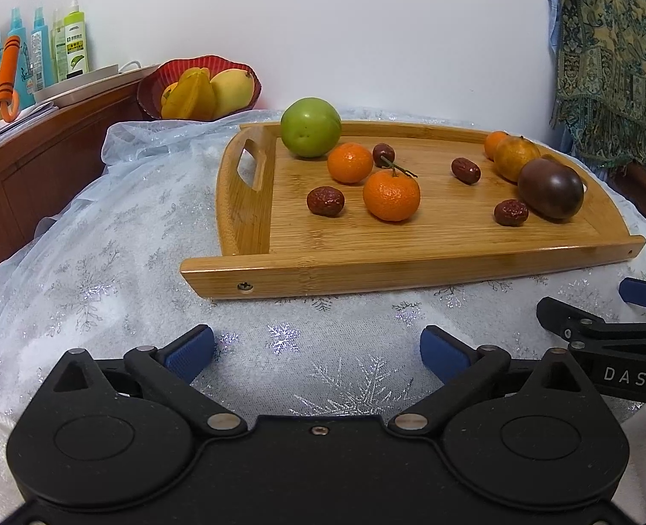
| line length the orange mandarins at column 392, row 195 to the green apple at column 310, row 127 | 12 cm |
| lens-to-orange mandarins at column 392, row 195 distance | 20 cm |
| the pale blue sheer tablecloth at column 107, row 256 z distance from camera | 20 cm |
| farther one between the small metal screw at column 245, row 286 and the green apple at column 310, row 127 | the green apple |
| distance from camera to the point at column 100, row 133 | 36 cm |
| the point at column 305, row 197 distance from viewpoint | 24 cm |
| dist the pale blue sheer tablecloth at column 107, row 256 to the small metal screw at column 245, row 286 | 13 cm |
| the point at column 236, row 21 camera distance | 50 cm |
